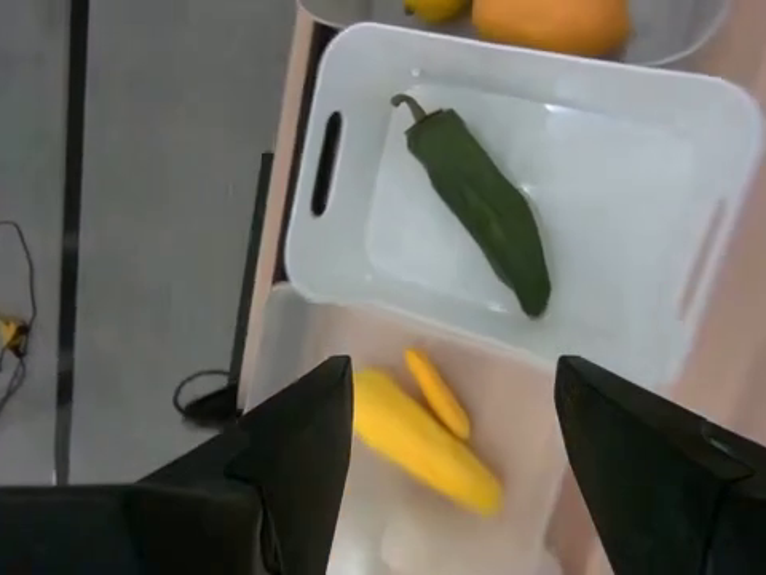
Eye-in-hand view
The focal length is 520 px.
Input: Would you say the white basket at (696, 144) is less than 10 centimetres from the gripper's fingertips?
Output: no
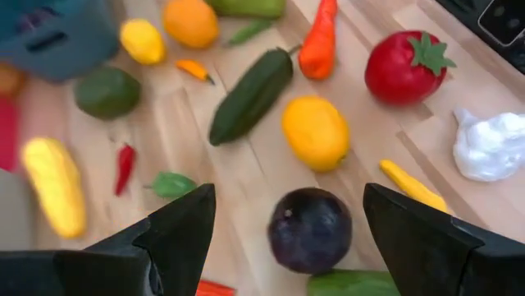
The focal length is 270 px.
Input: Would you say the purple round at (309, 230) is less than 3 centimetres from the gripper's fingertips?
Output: no
